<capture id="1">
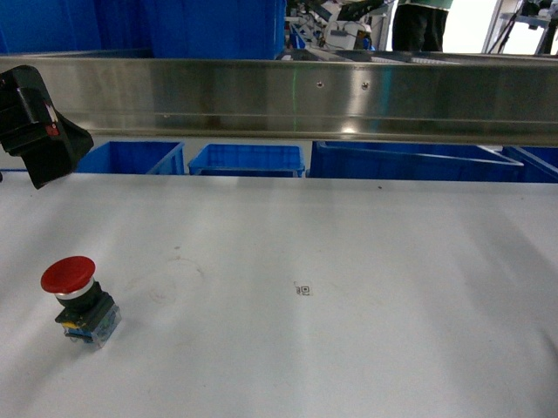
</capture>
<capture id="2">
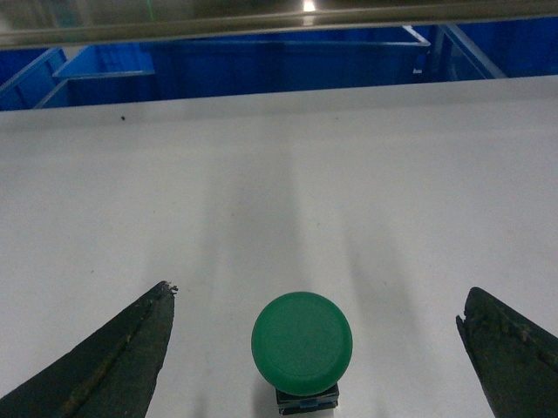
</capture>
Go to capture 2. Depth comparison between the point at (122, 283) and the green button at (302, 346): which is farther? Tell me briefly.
The point at (122, 283), by depth.
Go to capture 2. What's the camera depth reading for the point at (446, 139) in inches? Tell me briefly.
12.2 inches from the camera.
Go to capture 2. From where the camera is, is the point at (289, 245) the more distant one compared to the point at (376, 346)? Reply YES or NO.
YES
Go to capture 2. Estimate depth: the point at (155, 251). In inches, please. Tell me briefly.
Looks like 9.8 inches.
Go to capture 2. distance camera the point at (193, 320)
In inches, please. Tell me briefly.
I'd estimate 8.5 inches.
